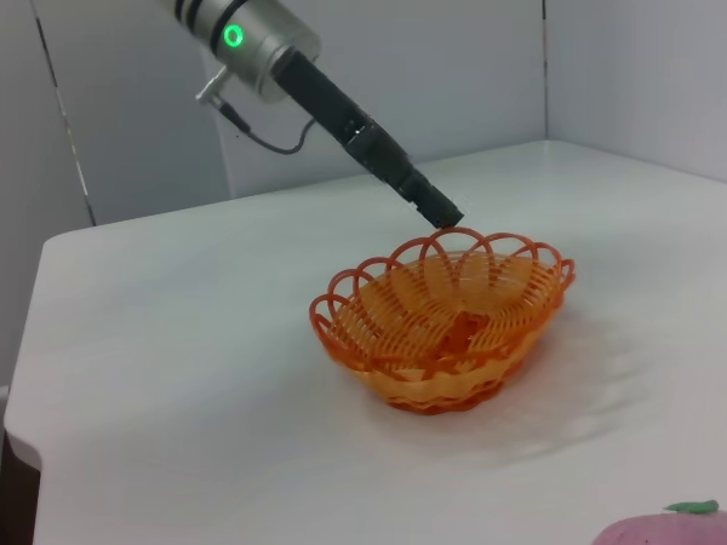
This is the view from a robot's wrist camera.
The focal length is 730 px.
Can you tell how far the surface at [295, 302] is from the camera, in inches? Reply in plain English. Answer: It's roughly 20.5in from the lens.
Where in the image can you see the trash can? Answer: I can't see the trash can here.
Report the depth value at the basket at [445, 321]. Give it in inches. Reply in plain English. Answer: Estimated at 16.4in.
